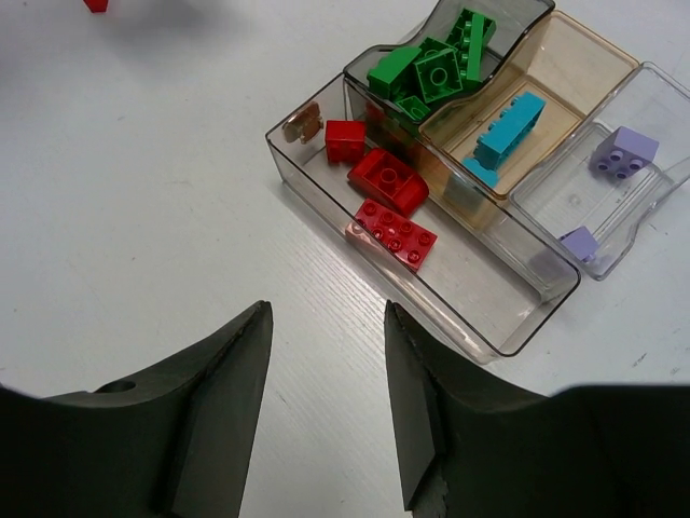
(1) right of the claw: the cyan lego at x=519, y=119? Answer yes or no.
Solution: yes
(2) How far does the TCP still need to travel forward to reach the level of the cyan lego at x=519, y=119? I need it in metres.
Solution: approximately 0.22 metres
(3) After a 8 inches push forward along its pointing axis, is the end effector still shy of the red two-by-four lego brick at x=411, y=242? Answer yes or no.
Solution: no
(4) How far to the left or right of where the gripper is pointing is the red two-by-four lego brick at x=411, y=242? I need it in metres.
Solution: right by 0.06 metres
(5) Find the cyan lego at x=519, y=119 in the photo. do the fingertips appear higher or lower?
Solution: lower
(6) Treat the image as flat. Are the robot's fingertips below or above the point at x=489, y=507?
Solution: above
